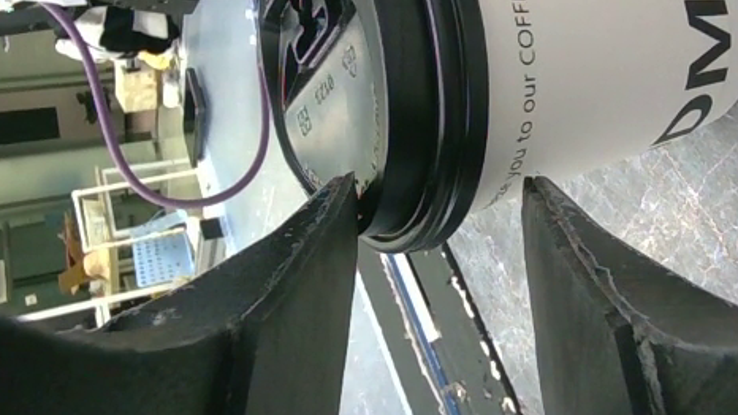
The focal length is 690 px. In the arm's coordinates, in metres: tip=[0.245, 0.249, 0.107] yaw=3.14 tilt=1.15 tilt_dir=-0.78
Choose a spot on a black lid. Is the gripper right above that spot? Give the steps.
Black lid: at (374, 62)
Spot straight below the gripper: (736, 134)
Gap right in the picture: about 0.007 m (measured parallel to the ground, though from here the point appears left of the landing spot)
Gap up in the picture: about 0.030 m
Picture right, in the arm's axes = (cos(yaw), sin(yaw)) = (cos(3.14), sin(3.14)) = (-1.000, 0.002)
Picture up, in the arm's axes = (-sin(yaw), cos(yaw)) = (-0.002, -1.000)
Move = gap right * picture right + gap up * picture up = 0.007 * (-1.000, 0.002) + 0.030 * (-0.002, -1.000) = (-0.007, -0.030) m
New position = tip + move = (0.245, 0.249) + (-0.007, -0.030) = (0.238, 0.219) m
Length of the move = sqrt((-0.007)^2 + (-0.030)^2) = 0.031 m
Lined up (within 0.02 m)? 0.031 >= 0.02, so no
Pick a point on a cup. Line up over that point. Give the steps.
Cup: at (499, 43)
Spot straight below the gripper: (736, 134)
Gap right in the picture: about 0.016 m (measured parallel to the ground, though from here the point appears left of the landing spot)
Gap up in the picture: about 0.033 m
Picture right, in the arm's axes = (cos(yaw), sin(yaw)) = (cos(3.14), sin(3.14)) = (-1.000, 0.002)
Picture up, in the arm's axes = (-sin(yaw), cos(yaw)) = (-0.002, -1.000)
Move = gap right * picture right + gap up * picture up = 0.016 * (-1.000, 0.002) + 0.033 * (-0.002, -1.000) = (-0.016, -0.033) m
New position = tip + move = (0.245, 0.249) + (-0.016, -0.033) = (0.229, 0.216) m
Length of the move = sqrt((-0.016)^2 + (-0.033)^2) = 0.037 m
Lined up before the move (within 0.02 m)? 0.037 >= 0.02, so no
